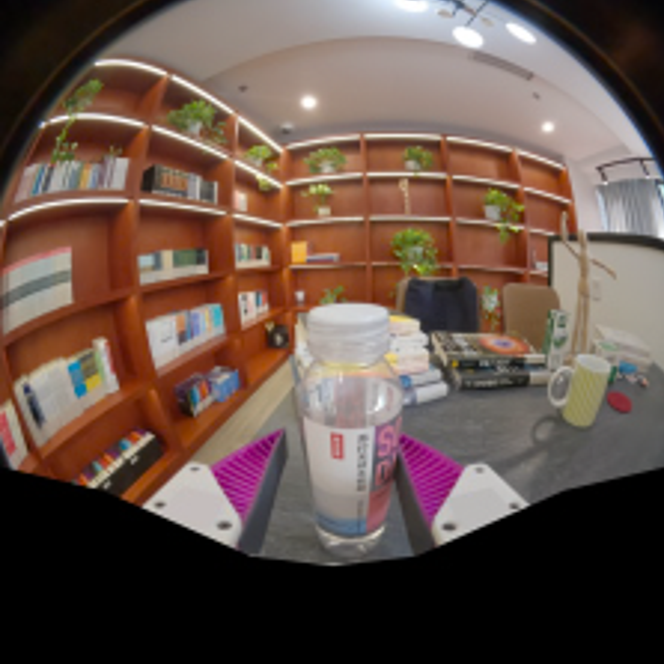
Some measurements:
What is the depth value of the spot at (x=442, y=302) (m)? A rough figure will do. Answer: 1.03 m
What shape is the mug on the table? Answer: The mug is roughly cylindrical, with a curved handle on its side.
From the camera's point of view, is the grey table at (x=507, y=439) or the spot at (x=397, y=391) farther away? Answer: the grey table at (x=507, y=439)
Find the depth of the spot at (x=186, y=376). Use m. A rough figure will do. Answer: 1.59 m
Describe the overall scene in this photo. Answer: A wide fisheye view shows a room lined with reddish-brown shelves holding books and green potted plants, lit by strip lights. In the foreground, a clear bottle with a white cap stands between two purple-ribbed gripper fingers. Behind it, a grey table holds stacks of books and a patterned mug, with chairs on the far side.
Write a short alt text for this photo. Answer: Clear bottle between gripper fingers in a book-lined room
